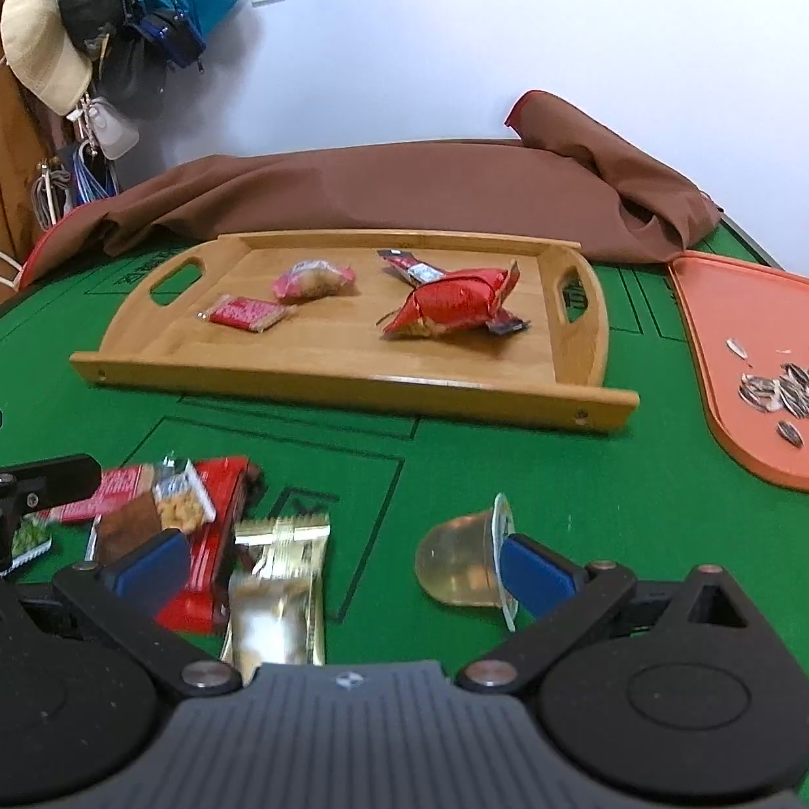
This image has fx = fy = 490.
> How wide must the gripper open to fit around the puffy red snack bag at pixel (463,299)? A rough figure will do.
That'd be about 36 mm.
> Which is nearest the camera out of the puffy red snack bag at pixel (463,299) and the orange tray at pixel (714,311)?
Pretty sure it's the puffy red snack bag.
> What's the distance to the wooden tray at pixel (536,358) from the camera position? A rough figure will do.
Looks like 294 mm.
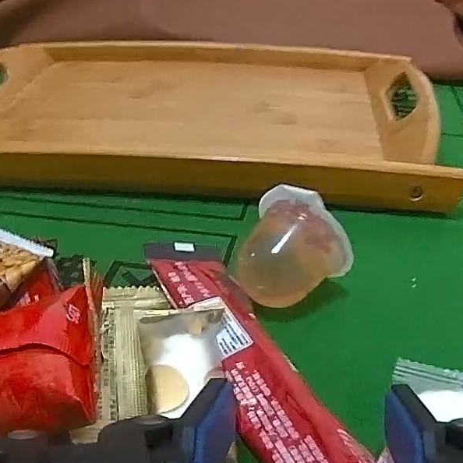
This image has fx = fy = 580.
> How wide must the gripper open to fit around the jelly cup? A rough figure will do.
That'd be about 47 mm.
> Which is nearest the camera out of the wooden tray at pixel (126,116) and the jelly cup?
Pretty sure it's the jelly cup.
